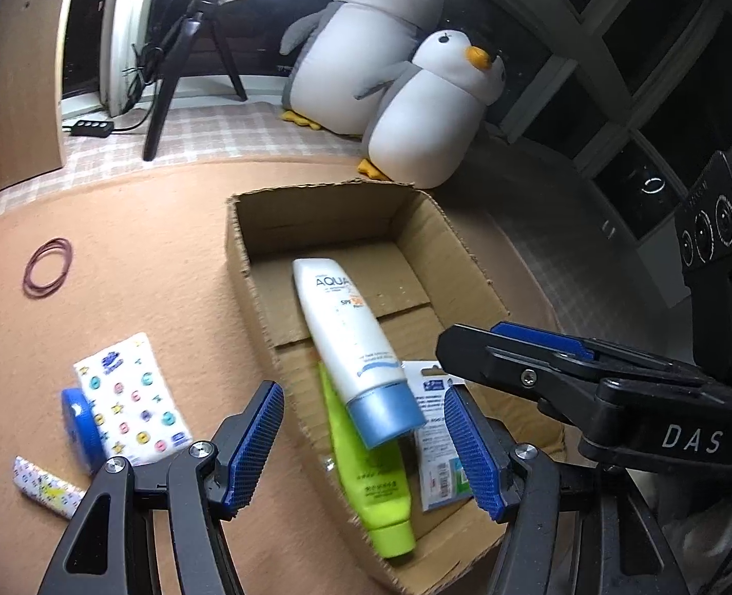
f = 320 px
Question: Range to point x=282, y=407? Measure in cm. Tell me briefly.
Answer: The image puts point x=282, y=407 at a depth of 11.5 cm.

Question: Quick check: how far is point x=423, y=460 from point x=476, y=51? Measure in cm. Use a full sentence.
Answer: A straight line from point x=423, y=460 to point x=476, y=51 would be 36.0 cm long.

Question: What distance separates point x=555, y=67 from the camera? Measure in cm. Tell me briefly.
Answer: The camera sees point x=555, y=67 at a depth of 53.7 cm.

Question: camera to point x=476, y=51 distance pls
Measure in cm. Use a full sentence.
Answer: Seen from the camera, point x=476, y=51 lies at a depth of 22.7 cm.

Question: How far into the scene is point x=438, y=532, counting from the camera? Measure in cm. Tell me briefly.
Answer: The camera depth at point x=438, y=532 is 16.8 cm.

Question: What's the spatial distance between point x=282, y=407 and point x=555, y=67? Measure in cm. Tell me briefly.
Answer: The straight-line distance between point x=282, y=407 and point x=555, y=67 is 92.4 cm.

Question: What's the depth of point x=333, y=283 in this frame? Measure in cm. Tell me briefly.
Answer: From the lens, point x=333, y=283 is about 21.6 cm away.

